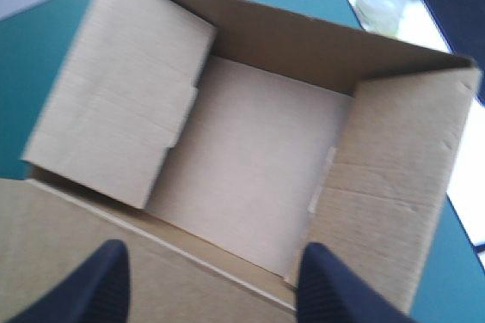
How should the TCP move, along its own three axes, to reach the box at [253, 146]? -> 4.1 centimetres right; 6.0 centimetres down; 28.6 centimetres forward
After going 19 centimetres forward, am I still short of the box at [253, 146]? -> Yes
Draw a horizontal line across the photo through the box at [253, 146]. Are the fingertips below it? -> Yes
